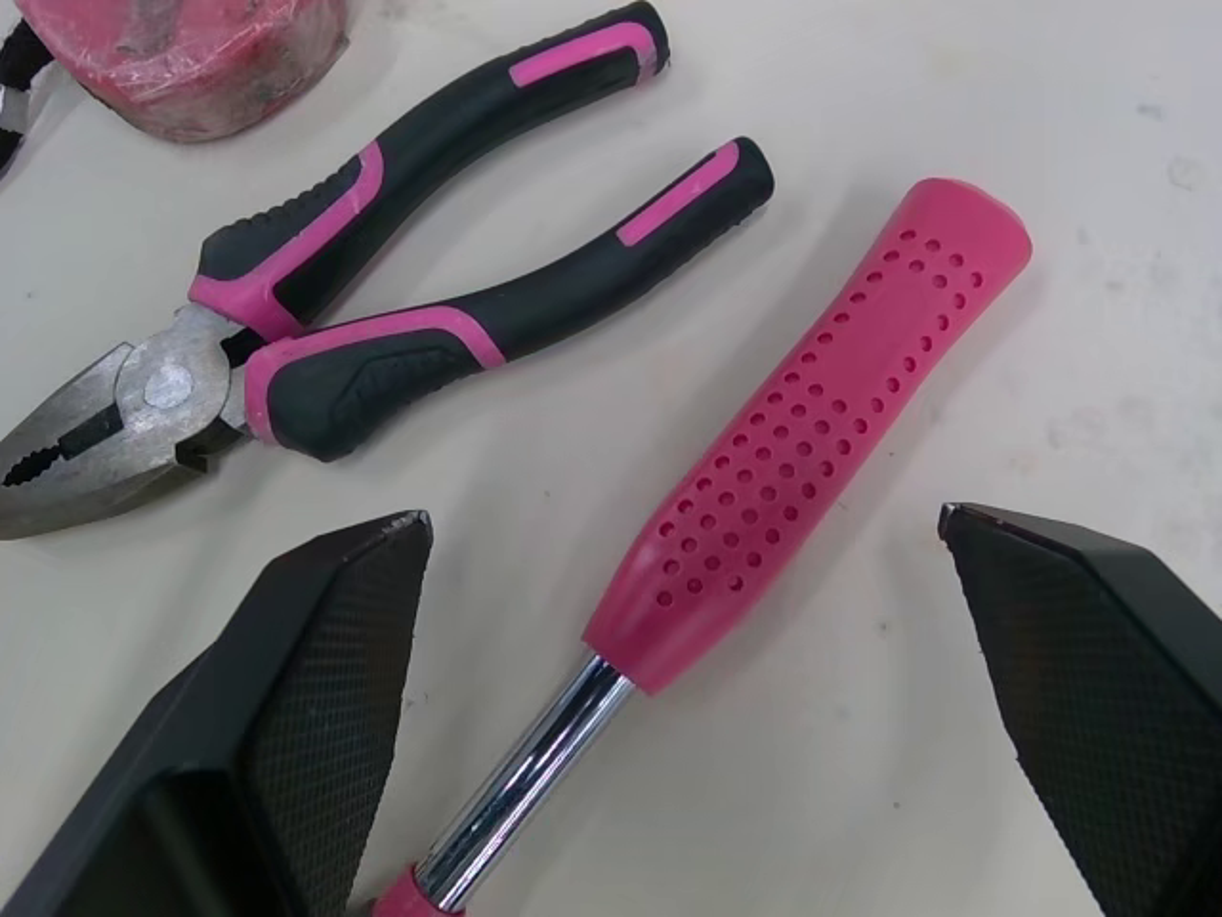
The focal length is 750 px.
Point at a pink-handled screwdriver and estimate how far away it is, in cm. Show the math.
Location: (951, 247)
Edges: (645, 526), (750, 609)
Size in the image = √((750 − 645)² + (609 − 526)²) = 134 px
Real size ≈ 2.1 cm
Depth = focal length × real size ÷ size in the image = 750 × 2.1 ÷ 134 = 11.8 cm
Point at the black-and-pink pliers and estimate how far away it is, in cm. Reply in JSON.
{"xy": [235, 371], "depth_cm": 13.2}
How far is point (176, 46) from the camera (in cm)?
14.8
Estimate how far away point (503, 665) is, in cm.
12.8
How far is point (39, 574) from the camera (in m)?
0.14
